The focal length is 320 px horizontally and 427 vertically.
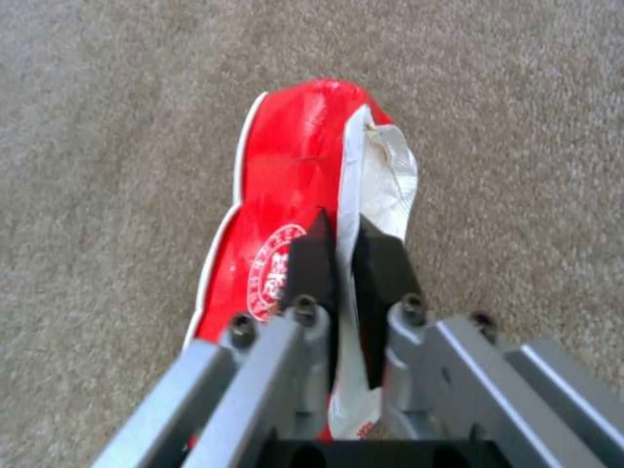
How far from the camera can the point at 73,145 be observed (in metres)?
0.212

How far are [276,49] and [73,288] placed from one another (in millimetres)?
171

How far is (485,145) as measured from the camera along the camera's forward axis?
17.6 centimetres

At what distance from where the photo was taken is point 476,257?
0.160 meters

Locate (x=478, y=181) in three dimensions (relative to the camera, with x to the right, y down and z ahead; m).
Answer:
(0.094, -0.023, 0.171)

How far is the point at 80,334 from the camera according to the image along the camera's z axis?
0.175 m

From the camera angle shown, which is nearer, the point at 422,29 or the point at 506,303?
the point at 506,303

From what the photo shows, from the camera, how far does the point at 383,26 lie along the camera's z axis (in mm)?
206

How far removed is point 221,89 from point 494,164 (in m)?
0.173

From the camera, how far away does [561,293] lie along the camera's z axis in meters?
0.151

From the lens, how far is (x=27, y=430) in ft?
0.541

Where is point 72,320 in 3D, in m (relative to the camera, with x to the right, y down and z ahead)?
(-0.138, 0.037, 0.178)

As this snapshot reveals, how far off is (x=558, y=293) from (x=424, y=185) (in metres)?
0.076

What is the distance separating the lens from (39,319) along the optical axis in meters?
0.181

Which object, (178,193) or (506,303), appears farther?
(178,193)

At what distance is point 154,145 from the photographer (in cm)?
20.3

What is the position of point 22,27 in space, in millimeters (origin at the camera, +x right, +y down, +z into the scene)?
(-233, -127, 250)

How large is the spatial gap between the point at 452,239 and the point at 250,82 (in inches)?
5.76

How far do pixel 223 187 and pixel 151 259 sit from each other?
0.173 ft

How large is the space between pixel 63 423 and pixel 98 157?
0.402ft
